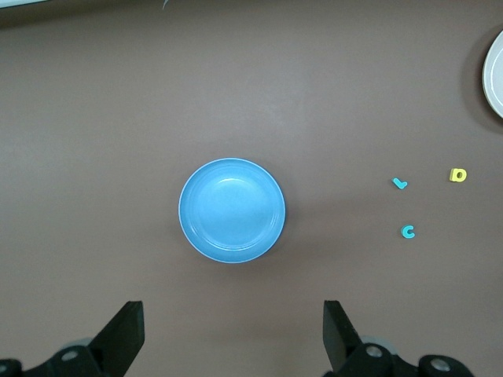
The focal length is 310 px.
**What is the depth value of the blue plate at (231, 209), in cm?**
The camera is 58.0 centimeters from the blue plate at (231, 209).

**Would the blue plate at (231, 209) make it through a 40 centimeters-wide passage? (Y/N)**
Y.

